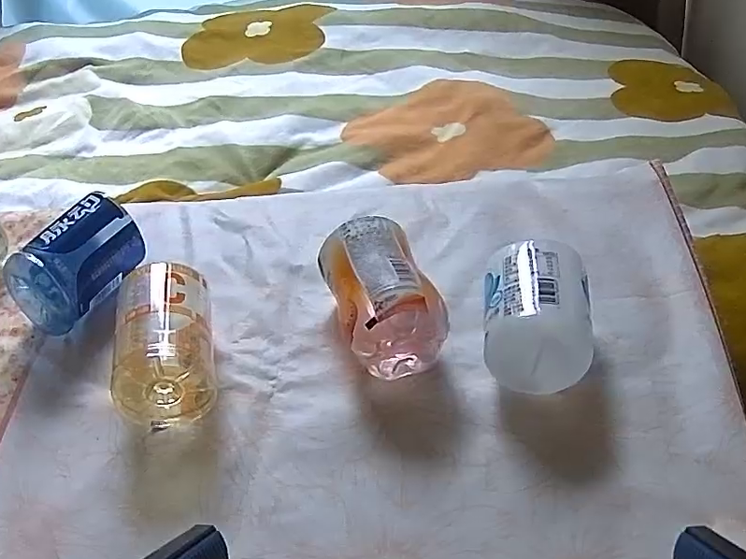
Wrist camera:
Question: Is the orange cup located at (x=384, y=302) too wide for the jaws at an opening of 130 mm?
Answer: no

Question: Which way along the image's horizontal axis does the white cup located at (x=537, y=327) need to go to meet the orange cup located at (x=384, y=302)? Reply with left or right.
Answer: left

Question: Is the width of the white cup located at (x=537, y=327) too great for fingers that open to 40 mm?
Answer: yes

